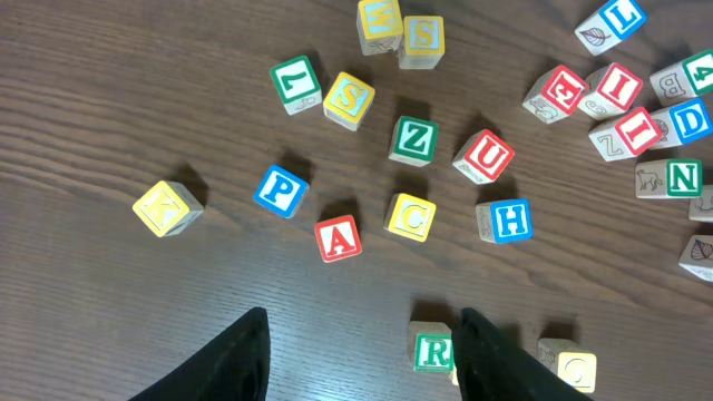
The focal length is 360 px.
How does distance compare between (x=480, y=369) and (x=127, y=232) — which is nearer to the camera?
(x=480, y=369)

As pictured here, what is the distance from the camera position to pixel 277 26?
296 millimetres

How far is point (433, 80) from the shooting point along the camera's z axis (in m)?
0.303

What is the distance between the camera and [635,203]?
311 millimetres

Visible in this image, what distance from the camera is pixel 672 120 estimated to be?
0.283 meters

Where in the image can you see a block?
(338, 236)

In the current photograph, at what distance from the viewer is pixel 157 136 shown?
0.288 metres

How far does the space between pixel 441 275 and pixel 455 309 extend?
0.030 m

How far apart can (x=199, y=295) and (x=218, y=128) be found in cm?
13.5

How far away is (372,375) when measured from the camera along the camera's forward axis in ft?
0.967

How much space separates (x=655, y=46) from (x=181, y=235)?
1.432ft

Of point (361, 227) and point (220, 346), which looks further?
point (361, 227)

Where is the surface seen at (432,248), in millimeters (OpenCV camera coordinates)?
(61, 40, 300)

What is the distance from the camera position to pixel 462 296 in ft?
0.986

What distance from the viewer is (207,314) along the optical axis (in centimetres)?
28.8

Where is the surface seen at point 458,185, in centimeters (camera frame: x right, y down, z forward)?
(8.3, -1.3, 30.2)

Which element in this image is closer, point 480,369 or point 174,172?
point 480,369

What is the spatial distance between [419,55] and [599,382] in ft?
1.023
